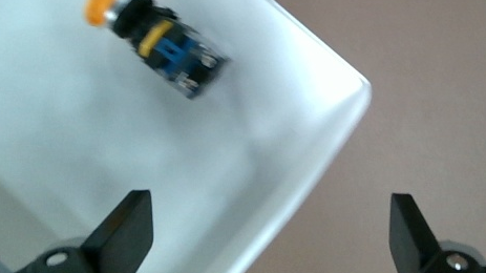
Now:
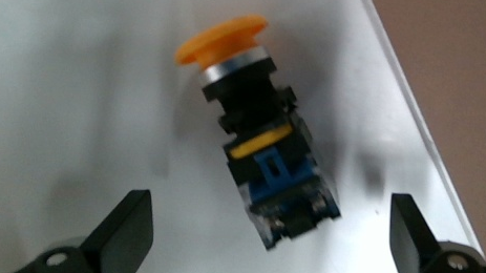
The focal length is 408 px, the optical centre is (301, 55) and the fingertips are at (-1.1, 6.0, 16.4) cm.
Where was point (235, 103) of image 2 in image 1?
[131, 26]
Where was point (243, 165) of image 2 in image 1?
[151, 57]
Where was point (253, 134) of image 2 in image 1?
[146, 35]
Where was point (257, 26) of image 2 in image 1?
out of view
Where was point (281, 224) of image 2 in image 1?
[194, 82]
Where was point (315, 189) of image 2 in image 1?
[199, 51]
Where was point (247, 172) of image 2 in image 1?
[156, 60]
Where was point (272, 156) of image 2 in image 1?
[166, 44]
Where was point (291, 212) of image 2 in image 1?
[193, 71]
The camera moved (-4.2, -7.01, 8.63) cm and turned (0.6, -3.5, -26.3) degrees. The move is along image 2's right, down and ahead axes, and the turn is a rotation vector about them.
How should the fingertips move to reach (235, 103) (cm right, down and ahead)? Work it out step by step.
Same point in image 1: (131, 26)
Lens distortion: small
Corrected for the turn = (131, 26) rotated by (-0.6, 3.5, 26.3) degrees = (187, -34)
Shift in y = -34 − 103 = -137 px
Pixels from centre = -34 − 55 = -89 px
Depth = (focal length × move down − pixels from centre × move ahead) / shift = (408 × (-7.01) − (-89) × 8.63) / (-137) = (-2860.08 − (-768.07)) / (-137) = -2092.01 / (-137) = 15.3 cm
Right of the camera = (x − centre x) × depth / focal length = (235 − 301) × 15.3 / 408 = -2.5 cm
Down from the camera = (y − centre y) × depth / focal length = (103 − 55) × 15.3 / 408 = 1.8 cm
From the fingertips = (right, down, depth) − fingertips = (-2.5, 1.8, 15.3) − (-1.1, 6.0, 16.4) = (-1.4, -4.2, -1.1) cm
Between the fingers? no
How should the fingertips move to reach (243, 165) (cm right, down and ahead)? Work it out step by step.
Same point in image 1: (151, 57)
Lens distortion: small
Corrected for the turn = (151, 57) rotated by (-0.6, 3.5, 26.3) degrees = (191, 1)
Shift in y = 1 − 165 = -164 px
Pixels from centre = 1 − 55 = -54 px
Depth = (focal length × move down − pixels from centre × move ahead) / shift = (408 × (-7.01) − (-54) × 8.63) / (-164) = (-2860.08 − (-466.02)) / (-164) = -2394.06 / (-164) = 14.6 cm
Right of the camera = (x − centre x) × depth / focal length = (243 − 301) × 14.6 / 408 = -2.1 cm
Down from the camera = (y − centre y) × depth / focal length = (165 − 55) × 14.6 / 408 = 3.9 cm
From the fingertips = (right, down, depth) − fingertips = (-2.1, 3.9, 14.6) − (-1.1, 6.0, 16.4) = (-1.0, -2.1, -1.8) cm
Between the fingers? no
